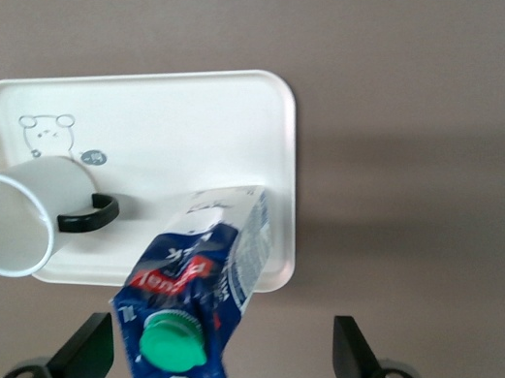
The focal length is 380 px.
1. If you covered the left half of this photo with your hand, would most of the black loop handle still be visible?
no
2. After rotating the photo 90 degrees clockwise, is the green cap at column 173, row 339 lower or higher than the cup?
lower
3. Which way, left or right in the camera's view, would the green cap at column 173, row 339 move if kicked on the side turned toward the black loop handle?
right
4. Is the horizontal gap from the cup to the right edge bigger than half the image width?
yes
